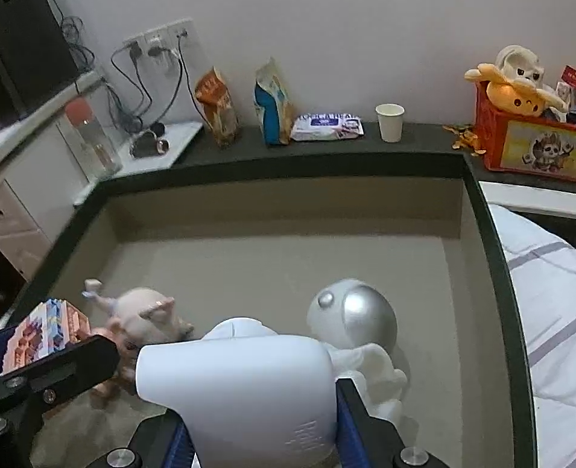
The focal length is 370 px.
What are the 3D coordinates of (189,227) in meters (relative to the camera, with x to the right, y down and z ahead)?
(-0.077, -0.007, 0.289)

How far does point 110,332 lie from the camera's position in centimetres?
17.8

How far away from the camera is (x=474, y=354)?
0.571ft

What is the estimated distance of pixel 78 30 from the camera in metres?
0.97

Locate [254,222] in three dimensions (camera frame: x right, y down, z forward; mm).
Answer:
(-25, -8, 275)

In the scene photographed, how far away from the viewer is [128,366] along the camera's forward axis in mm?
187

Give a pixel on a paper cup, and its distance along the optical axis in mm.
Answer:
[390, 122], 909 mm

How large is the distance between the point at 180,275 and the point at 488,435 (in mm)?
219

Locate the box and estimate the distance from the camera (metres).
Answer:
[506, 292], 0.143 metres

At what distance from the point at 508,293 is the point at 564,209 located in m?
0.76

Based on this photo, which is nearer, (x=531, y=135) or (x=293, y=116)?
(x=531, y=135)

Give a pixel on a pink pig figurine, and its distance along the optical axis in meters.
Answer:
(145,313), 0.181 meters

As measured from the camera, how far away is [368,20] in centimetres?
85.5

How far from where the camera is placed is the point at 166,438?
0.08m

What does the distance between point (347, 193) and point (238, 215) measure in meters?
0.08

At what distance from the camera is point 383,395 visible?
0.14 m

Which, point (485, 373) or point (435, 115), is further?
point (435, 115)

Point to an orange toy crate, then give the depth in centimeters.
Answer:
(540, 141), 71.0 centimeters

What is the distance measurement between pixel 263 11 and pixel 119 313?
968 mm

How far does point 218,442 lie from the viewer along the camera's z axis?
90mm
